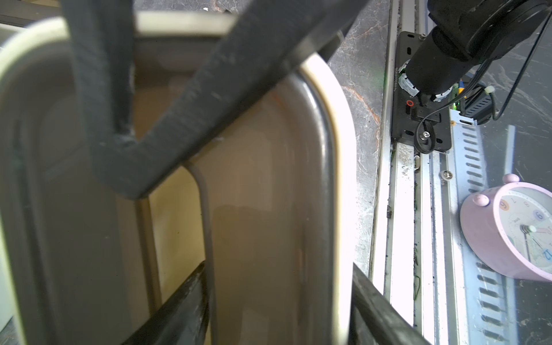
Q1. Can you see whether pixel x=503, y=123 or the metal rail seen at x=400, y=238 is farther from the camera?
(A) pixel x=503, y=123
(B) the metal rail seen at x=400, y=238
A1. A

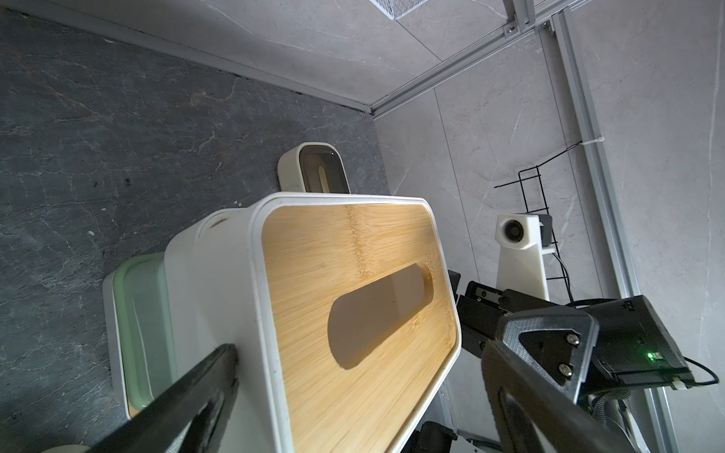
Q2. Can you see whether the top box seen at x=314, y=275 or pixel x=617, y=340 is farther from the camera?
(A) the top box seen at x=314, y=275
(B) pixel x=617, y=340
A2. B

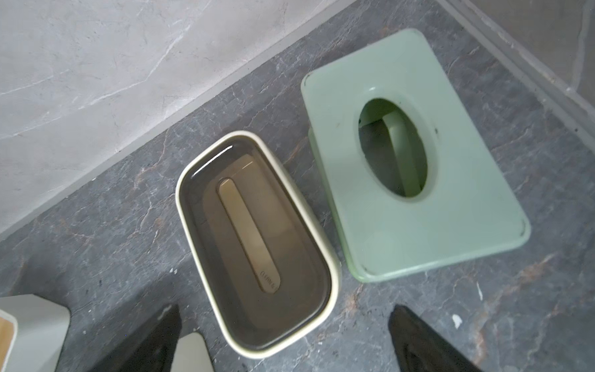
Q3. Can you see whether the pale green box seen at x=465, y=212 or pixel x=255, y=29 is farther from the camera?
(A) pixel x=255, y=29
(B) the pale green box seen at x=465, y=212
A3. A

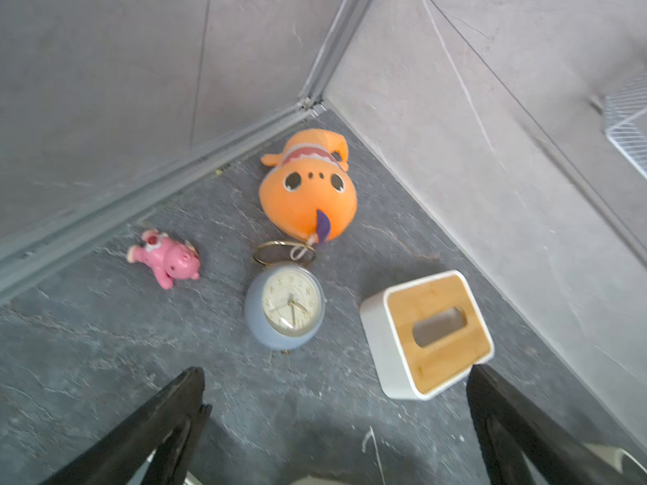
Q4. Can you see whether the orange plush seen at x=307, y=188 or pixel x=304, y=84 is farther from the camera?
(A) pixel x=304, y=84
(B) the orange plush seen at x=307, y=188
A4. A

